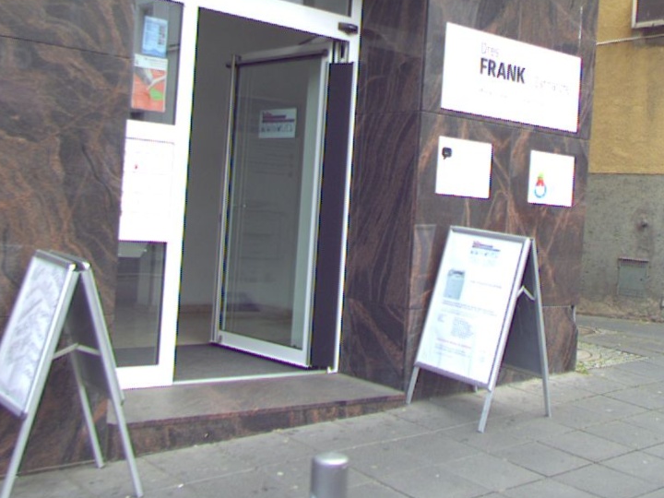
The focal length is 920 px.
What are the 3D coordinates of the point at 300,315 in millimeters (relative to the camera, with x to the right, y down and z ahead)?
(-226, 459, 6606)

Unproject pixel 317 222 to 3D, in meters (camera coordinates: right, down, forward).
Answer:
(-0.10, -0.17, 6.25)

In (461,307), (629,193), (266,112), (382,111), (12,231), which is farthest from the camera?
(629,193)

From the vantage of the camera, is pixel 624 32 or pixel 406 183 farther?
pixel 624 32

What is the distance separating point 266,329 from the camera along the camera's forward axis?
8.17 meters

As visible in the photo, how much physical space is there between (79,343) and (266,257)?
274cm

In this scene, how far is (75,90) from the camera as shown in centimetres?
421

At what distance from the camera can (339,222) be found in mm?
6198

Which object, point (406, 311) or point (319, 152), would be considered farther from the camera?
point (319, 152)

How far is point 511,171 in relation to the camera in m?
6.24

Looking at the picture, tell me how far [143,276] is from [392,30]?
4.12m

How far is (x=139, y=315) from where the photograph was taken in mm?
8260

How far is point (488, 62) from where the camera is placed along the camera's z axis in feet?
19.9

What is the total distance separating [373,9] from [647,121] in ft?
16.0

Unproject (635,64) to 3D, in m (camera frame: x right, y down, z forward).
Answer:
(3.35, -1.96, 9.96)

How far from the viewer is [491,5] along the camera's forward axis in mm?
6013

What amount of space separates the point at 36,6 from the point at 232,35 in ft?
17.2

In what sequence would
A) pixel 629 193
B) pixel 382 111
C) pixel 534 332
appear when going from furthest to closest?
pixel 629 193 → pixel 534 332 → pixel 382 111

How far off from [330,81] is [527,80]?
137cm

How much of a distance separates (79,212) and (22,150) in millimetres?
375

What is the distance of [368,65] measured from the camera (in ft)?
20.1

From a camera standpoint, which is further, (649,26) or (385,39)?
(649,26)

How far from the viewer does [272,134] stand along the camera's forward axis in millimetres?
9195
